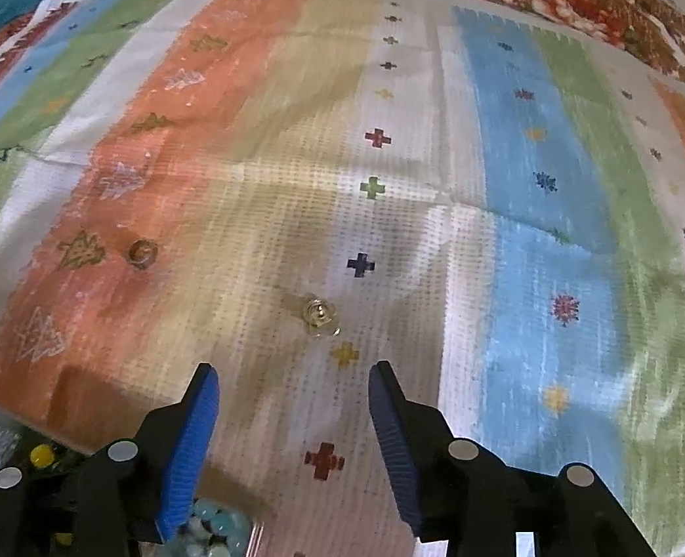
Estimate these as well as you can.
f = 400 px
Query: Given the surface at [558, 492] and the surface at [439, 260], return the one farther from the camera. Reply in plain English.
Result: Comparing the surface at [558, 492] with the surface at [439, 260], the object at greater depth is the surface at [439, 260].
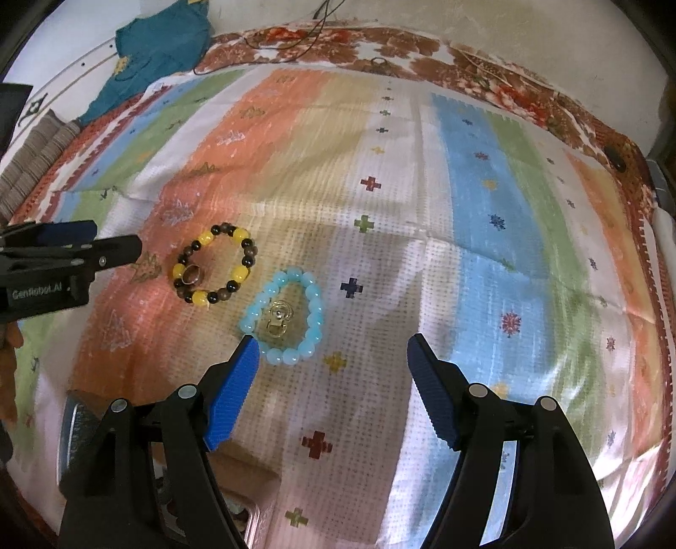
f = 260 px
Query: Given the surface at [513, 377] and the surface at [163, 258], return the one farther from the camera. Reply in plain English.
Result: Comparing the surface at [513, 377] with the surface at [163, 258], the object at greater depth is the surface at [163, 258].
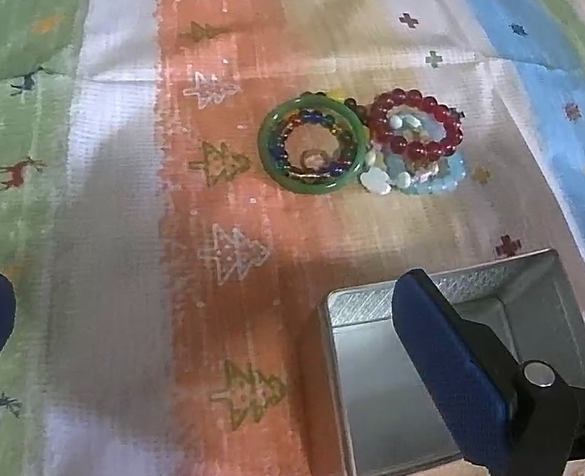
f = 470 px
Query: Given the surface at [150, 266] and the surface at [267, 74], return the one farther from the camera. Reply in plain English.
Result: Comparing the surface at [150, 266] with the surface at [267, 74], the object at greater depth is the surface at [267, 74].
